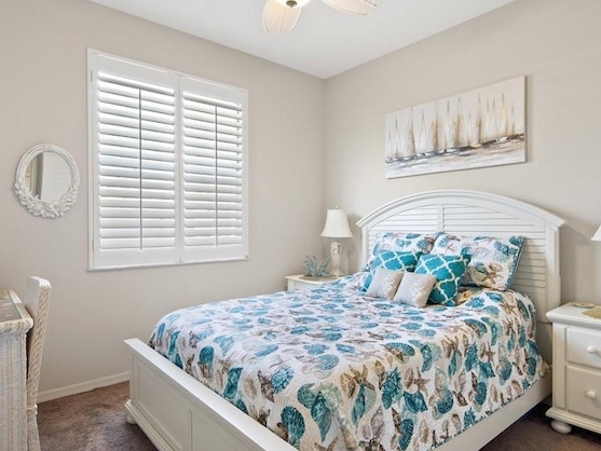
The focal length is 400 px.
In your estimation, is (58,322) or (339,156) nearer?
(58,322)

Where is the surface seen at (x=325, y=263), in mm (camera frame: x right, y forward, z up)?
(251, 4057, -384)

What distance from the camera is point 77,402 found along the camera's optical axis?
2.76 metres

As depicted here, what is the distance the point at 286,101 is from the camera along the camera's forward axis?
13.6 ft

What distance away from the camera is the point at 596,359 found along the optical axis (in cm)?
220

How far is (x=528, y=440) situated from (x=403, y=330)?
3.47 ft

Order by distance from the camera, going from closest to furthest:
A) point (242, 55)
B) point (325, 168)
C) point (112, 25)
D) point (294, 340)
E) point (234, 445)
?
point (234, 445)
point (294, 340)
point (112, 25)
point (242, 55)
point (325, 168)

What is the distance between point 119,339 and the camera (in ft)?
10.2

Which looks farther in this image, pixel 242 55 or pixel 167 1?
pixel 242 55

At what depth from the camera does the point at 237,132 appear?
375cm

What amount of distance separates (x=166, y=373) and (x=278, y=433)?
0.80 meters

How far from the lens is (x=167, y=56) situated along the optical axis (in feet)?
10.9

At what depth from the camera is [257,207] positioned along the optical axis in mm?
3917

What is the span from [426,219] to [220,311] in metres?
1.89

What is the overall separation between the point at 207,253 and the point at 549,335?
2.69m

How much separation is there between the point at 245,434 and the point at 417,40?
3.38m

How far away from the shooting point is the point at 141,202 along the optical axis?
125 inches

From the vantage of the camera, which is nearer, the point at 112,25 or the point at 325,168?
the point at 112,25

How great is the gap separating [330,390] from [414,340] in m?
0.58

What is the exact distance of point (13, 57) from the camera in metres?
2.65

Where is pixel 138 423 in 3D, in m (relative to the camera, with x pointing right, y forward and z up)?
(-0.91, 2.31, -1.12)

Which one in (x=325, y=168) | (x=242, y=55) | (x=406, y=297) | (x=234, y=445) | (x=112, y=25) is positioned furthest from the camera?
(x=325, y=168)

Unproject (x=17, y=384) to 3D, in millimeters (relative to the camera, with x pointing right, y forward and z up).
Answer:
(-1238, 1791, -696)
